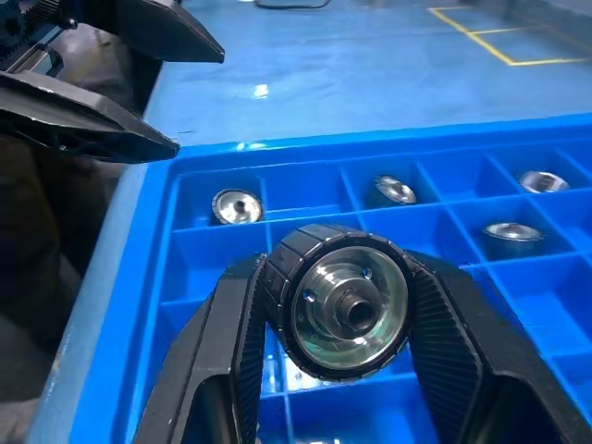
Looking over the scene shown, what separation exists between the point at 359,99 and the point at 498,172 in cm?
22.1

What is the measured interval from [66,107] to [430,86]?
44.2 cm

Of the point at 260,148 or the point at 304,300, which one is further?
the point at 260,148

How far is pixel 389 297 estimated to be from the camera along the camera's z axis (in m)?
0.09

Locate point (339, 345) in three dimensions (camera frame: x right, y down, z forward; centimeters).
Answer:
(1.2, 3.0, 8.7)

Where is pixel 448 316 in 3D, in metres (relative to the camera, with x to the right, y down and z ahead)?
(0.031, 0.019, 0.070)

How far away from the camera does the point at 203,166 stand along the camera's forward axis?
0.762 feet

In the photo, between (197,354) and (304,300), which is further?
(304,300)

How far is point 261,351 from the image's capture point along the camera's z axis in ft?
0.25

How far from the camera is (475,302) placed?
0.232 ft

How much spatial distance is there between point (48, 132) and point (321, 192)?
6.72 inches

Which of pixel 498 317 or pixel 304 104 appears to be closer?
pixel 498 317

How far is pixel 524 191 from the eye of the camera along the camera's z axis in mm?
228

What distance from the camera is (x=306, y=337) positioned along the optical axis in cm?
8.6

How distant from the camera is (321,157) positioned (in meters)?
0.24

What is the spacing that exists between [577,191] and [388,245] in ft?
0.69

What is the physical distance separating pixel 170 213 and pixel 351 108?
0.28m

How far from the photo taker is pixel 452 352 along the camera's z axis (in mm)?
67

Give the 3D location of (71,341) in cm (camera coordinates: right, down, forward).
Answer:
(-11.4, 6.5, 19.1)

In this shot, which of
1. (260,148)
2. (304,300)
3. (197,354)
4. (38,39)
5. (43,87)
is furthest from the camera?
(260,148)

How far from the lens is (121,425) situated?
0.12 meters

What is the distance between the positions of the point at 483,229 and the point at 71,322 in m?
0.24

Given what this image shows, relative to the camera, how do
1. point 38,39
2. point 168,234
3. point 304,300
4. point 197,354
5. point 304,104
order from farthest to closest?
point 304,104
point 168,234
point 38,39
point 304,300
point 197,354
